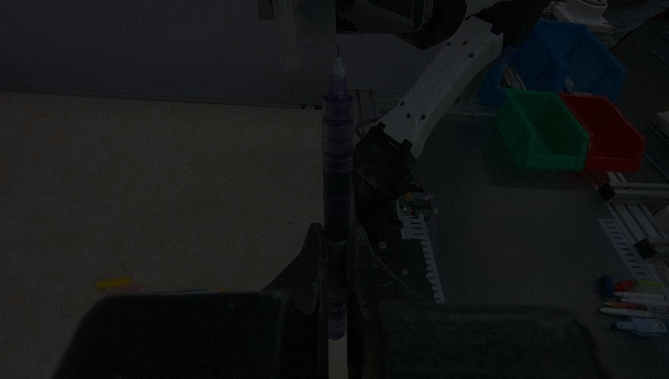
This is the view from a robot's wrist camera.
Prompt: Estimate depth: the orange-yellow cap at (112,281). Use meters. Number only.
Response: 0.439

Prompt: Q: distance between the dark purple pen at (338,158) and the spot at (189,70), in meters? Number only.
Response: 0.714

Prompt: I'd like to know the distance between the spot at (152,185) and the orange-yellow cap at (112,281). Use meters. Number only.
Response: 0.168

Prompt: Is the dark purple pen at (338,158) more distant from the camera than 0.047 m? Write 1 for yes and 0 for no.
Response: 1

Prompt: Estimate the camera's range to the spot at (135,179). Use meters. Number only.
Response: 0.552

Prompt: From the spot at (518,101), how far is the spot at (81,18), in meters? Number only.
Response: 0.865

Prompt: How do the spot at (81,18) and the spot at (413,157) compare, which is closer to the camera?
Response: spot at (413,157)

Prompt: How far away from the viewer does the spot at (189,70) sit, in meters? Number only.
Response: 0.704

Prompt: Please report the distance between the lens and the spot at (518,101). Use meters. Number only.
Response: 0.721

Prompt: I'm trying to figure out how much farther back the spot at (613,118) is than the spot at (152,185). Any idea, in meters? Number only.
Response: 0.166

